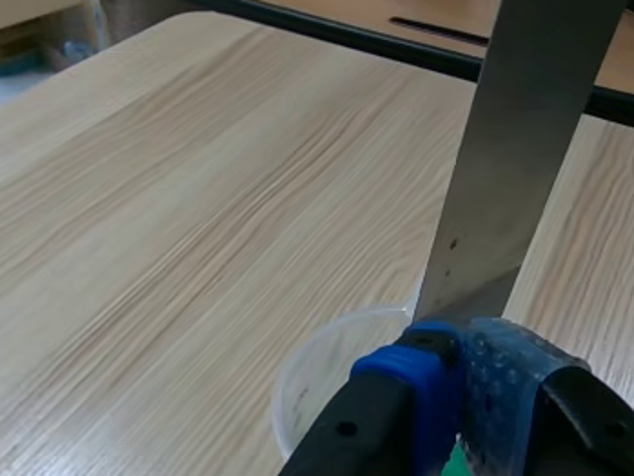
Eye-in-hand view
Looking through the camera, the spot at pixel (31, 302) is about 37.8 cm away.
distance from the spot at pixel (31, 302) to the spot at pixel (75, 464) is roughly 10.8 cm
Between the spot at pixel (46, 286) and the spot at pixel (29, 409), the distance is 8.4 cm.
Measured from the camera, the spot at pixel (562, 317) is 38.1 cm away.
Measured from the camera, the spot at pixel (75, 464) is 30.0 cm away.
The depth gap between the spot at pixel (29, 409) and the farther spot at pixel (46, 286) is 6.6 cm.
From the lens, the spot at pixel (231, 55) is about 62.8 cm away.
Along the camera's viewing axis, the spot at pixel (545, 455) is 9.5 cm out.
